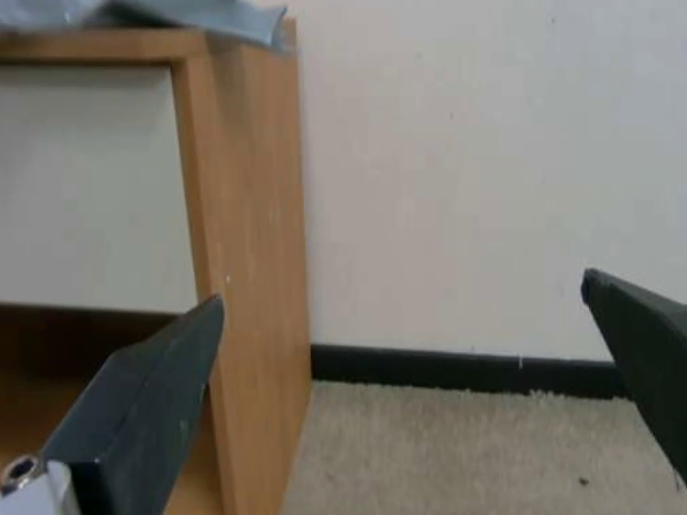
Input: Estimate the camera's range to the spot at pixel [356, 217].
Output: 69.7 cm
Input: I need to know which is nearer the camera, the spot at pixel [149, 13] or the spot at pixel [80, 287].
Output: the spot at pixel [149, 13]
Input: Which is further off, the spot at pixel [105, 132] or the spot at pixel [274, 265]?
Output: the spot at pixel [274, 265]
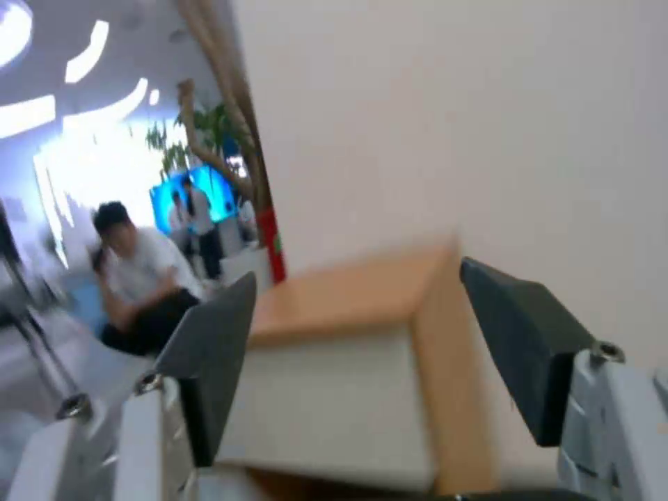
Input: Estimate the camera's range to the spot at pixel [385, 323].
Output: 38.4 cm
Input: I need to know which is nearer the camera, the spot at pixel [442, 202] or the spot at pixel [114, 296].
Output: the spot at pixel [442, 202]
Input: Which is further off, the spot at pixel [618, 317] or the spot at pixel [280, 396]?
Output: the spot at pixel [618, 317]
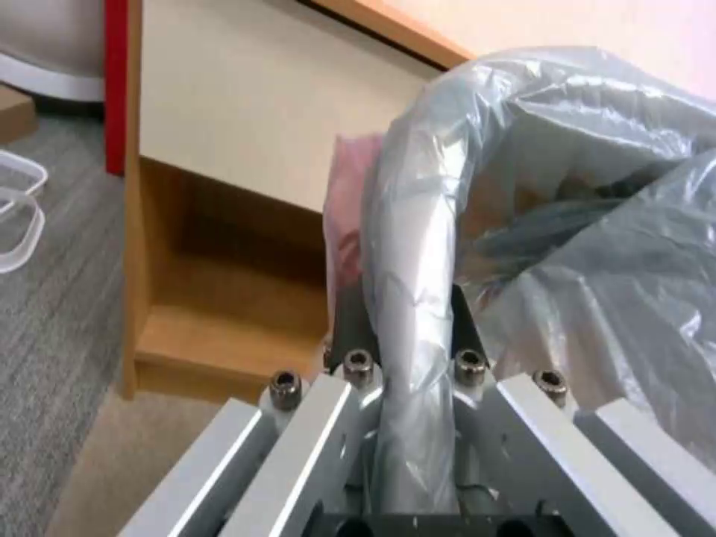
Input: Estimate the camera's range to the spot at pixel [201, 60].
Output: 32.3 cm
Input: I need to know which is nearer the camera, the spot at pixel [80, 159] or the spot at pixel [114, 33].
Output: the spot at pixel [114, 33]
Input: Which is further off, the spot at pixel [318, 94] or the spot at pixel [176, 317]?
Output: the spot at pixel [176, 317]
